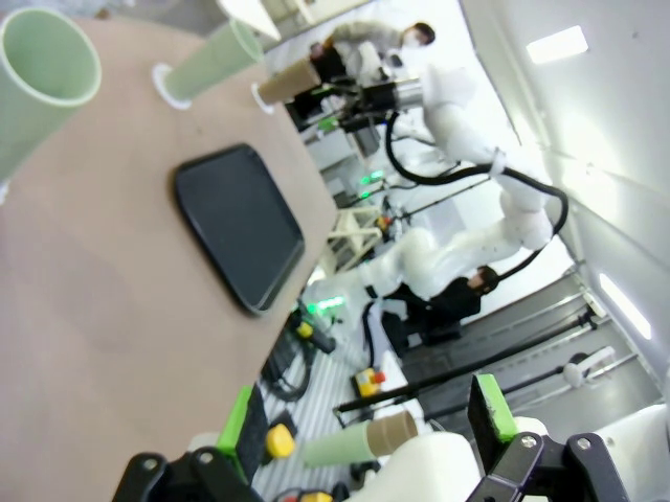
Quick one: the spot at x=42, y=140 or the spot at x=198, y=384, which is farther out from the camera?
spot at x=198, y=384
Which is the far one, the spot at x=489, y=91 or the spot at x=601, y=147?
spot at x=489, y=91
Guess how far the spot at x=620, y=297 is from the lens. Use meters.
3.17
